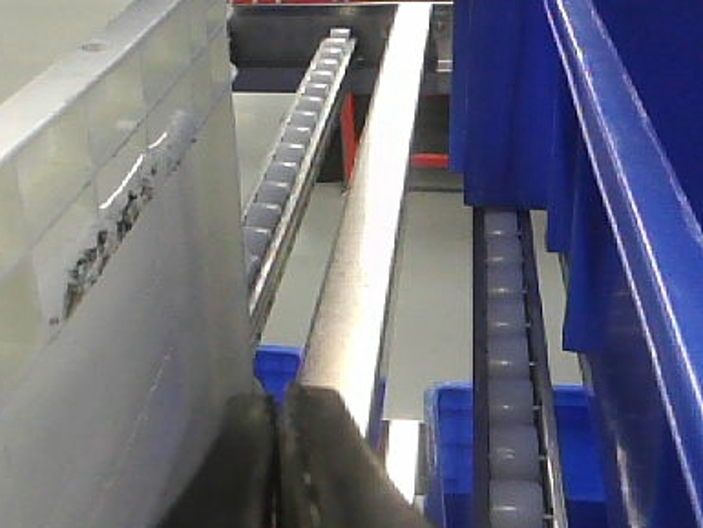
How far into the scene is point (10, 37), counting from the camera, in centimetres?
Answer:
Roughly 36.2 centimetres.
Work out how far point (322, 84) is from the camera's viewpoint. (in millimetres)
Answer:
It's about 873 millimetres away.
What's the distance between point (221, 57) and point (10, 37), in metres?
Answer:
That's roughly 0.104 metres.
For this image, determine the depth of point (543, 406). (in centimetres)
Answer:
Estimated at 46.2 centimetres.
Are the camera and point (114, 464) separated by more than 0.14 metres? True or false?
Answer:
True.
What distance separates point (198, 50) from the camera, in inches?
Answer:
Its depth is about 11.4 inches.
